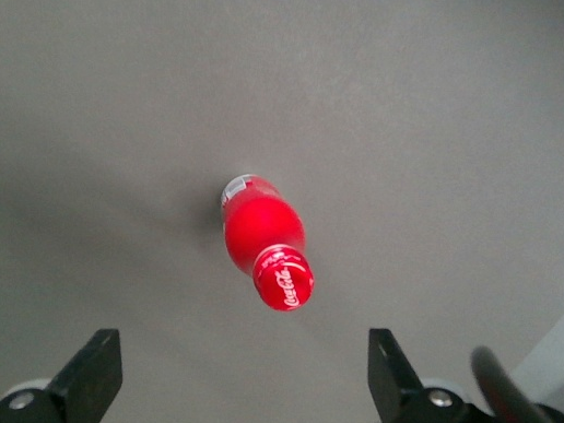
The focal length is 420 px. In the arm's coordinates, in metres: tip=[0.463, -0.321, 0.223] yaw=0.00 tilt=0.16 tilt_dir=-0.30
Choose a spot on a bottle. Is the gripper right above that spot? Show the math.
Bottle: at (262, 226)
Going straight down, the gripper lands at: (224, 249)
Gap right in the image ≈ 0.021 m
Gap up in the image ≈ 0.020 m
Image right, in the arm's axes = (cos(yaw), sin(yaw)) = (cos(0.00), sin(0.00)) = (1.000, 0.000)
Image up, in the arm's axes = (-sin(yaw), cos(yaw)) = (0.000, 1.000)
Move = gap right · image right + gap up · image up = 0.021 · (1.000, 0.000) + 0.020 · (0.000, 1.000) = (0.021, 0.020) m
Target = tip + move = (0.463, -0.321) + (0.021, 0.020) = (0.484, -0.301) m
Distance to move = √(0.021² + 0.020²) = 0.029 m
Lined up (within 0.02 m)? 0.029 ≥ 0.02, so no
